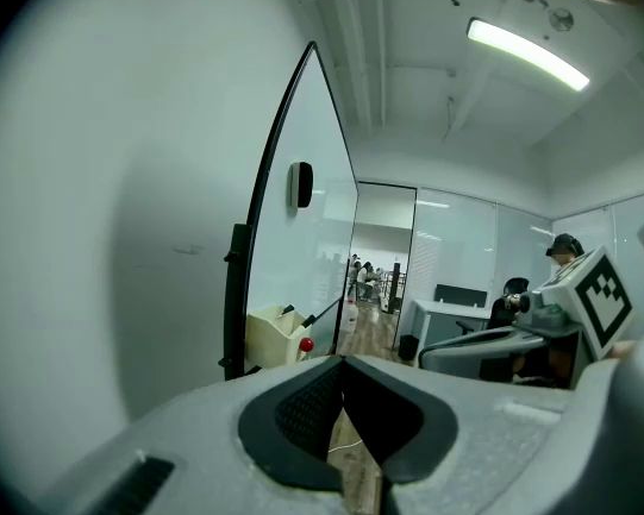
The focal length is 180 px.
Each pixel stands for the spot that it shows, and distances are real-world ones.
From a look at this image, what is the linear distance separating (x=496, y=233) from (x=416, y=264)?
136.3 cm

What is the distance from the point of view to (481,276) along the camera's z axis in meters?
1.949

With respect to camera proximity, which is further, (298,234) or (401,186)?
(401,186)

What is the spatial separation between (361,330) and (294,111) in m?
2.930

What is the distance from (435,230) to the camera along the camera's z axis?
2176 millimetres

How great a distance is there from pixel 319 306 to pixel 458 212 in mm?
2453

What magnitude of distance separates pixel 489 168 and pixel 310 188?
10.504 ft

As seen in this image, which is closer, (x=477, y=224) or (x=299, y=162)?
(x=299, y=162)

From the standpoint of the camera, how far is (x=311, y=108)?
0.439 meters

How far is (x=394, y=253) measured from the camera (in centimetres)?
288.7

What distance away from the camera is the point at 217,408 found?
4.8cm

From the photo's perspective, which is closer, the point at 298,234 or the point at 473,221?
the point at 298,234

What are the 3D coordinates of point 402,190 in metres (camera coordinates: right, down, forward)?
(1.215, -1.042, 2.505)

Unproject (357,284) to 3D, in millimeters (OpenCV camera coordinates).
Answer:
(658, 507, 3245)

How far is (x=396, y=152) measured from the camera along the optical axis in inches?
92.68

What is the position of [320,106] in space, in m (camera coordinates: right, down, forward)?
(-0.015, -0.487, 0.490)

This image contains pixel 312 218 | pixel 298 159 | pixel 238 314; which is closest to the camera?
pixel 238 314

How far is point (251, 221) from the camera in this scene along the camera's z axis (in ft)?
1.067

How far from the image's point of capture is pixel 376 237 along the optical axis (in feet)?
9.500

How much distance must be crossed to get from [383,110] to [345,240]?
2268mm

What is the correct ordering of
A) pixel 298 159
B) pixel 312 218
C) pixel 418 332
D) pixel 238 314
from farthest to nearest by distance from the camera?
pixel 418 332, pixel 312 218, pixel 298 159, pixel 238 314

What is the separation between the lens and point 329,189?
0.727m
